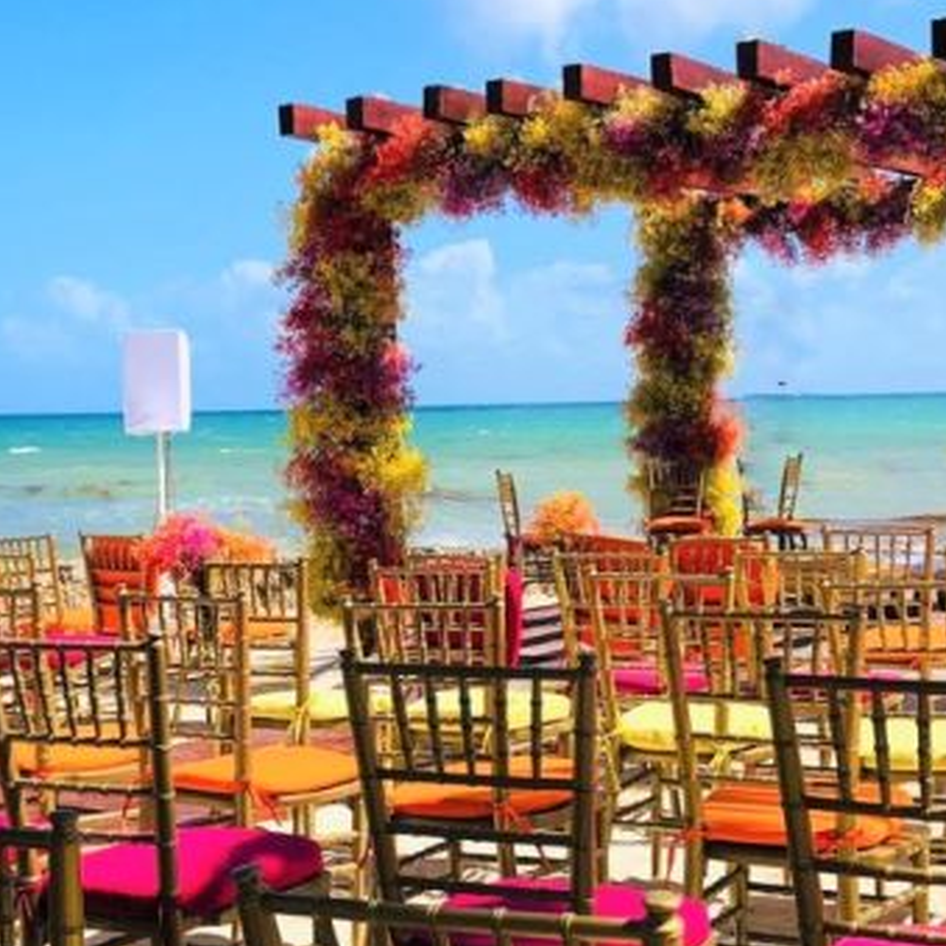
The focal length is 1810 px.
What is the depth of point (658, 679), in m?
5.805
